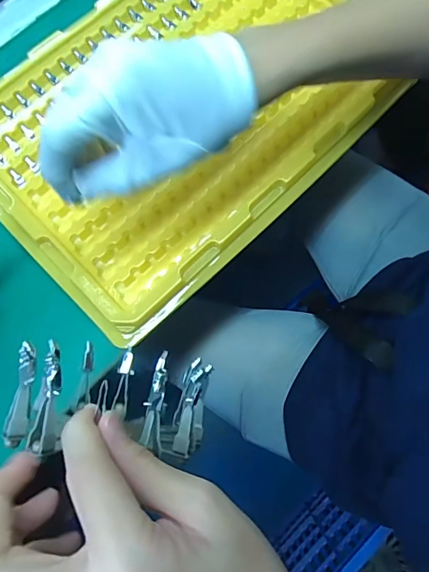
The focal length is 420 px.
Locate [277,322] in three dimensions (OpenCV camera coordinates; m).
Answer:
(0.088, 0.051, 0.583)

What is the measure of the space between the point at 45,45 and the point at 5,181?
12.7cm

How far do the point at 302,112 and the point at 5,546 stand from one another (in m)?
0.360

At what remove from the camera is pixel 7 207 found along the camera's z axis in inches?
13.78

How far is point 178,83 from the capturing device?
0.220 meters

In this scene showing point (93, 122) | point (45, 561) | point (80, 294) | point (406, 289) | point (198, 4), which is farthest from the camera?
point (406, 289)

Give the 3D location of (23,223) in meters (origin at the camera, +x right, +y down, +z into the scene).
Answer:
(-0.154, -0.051, 0.346)

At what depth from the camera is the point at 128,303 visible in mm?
339

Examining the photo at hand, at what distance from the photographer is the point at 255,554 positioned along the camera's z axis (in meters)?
0.172

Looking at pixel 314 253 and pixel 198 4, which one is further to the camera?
pixel 314 253

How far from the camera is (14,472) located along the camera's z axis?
6.70 inches

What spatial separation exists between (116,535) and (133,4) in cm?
42.4

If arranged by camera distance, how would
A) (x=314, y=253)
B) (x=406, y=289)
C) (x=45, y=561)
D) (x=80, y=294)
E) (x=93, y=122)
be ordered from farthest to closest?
(x=314, y=253) > (x=406, y=289) > (x=80, y=294) > (x=93, y=122) > (x=45, y=561)

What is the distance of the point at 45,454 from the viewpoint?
0.647 feet

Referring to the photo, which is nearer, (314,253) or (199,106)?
(199,106)

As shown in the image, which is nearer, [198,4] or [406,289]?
[198,4]

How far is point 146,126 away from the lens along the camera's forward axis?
21.9 centimetres

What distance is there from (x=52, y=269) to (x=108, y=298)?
0.181 ft

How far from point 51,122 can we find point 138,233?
153mm

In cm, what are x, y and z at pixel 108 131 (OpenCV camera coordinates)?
(-5.4, -8.0, 21.6)

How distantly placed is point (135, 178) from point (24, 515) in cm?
17.2

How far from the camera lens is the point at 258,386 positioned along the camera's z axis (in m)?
0.521

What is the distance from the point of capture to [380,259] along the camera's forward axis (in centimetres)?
50.8
